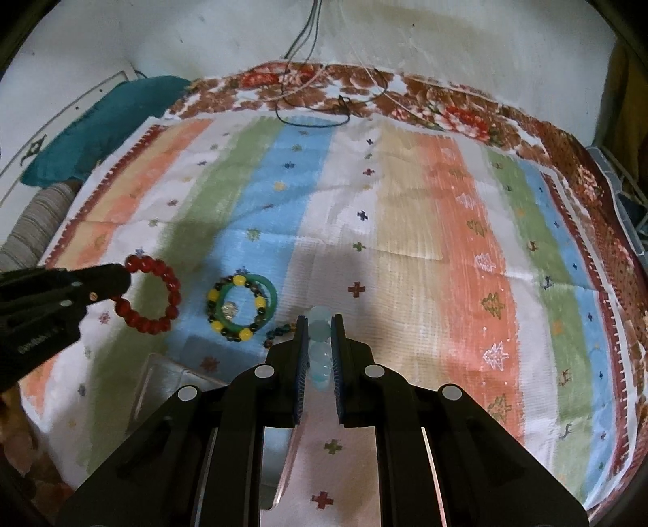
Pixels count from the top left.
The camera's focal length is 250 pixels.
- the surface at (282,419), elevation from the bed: 173mm
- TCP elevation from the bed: 124mm
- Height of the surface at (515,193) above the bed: 0mm
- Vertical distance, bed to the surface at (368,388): 168mm
